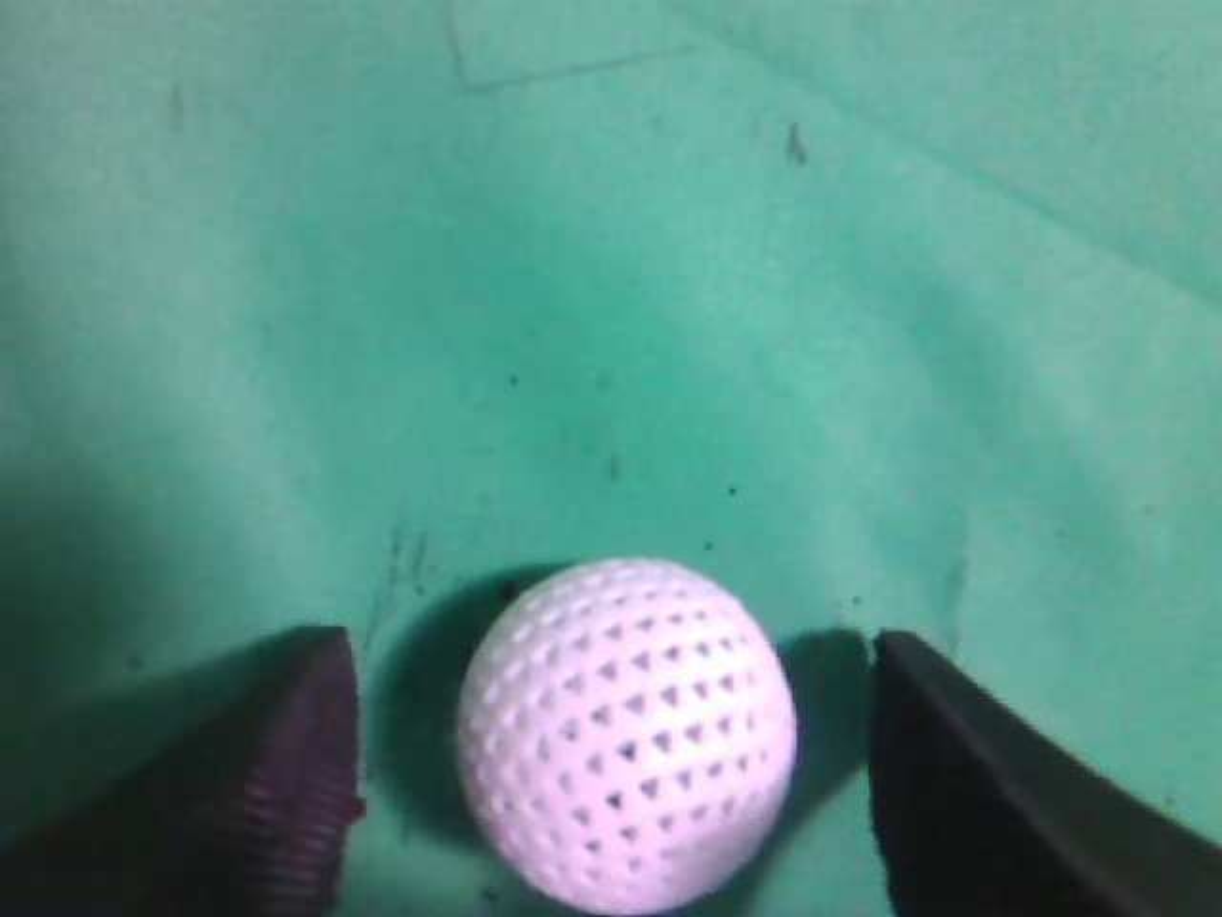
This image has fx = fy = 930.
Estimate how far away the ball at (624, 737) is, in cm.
10.9
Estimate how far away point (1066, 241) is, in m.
0.13
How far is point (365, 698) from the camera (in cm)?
10.1
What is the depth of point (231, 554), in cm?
13.1
